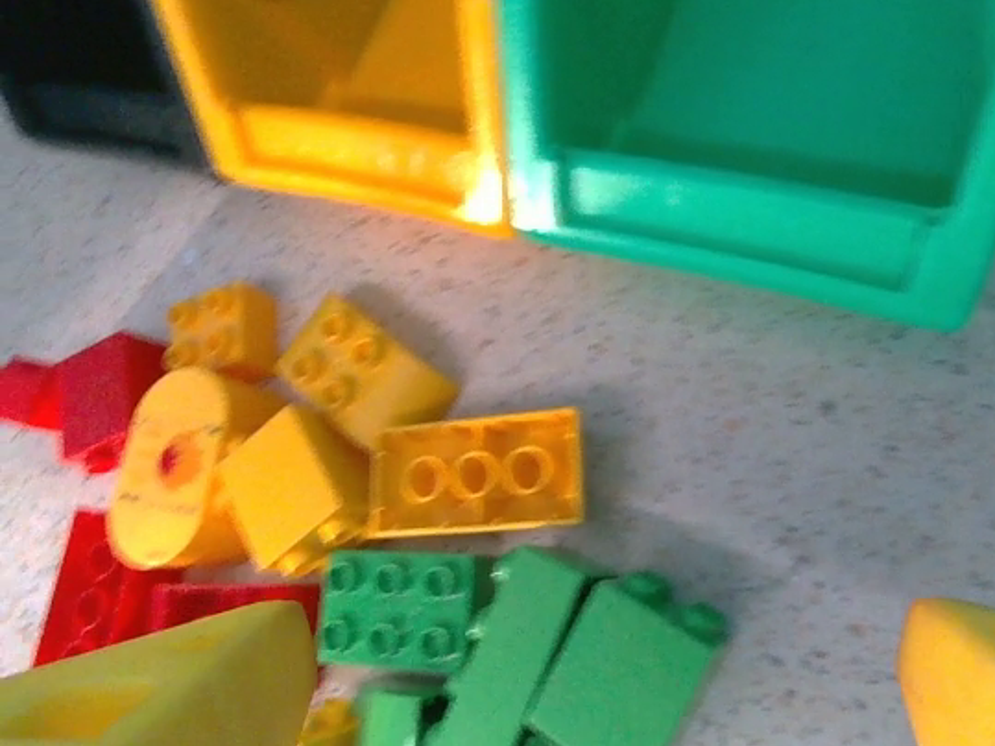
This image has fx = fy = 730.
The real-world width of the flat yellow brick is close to 0.032 meters.
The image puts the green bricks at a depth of 0.178 meters.
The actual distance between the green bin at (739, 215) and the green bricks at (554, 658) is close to 0.118 meters.
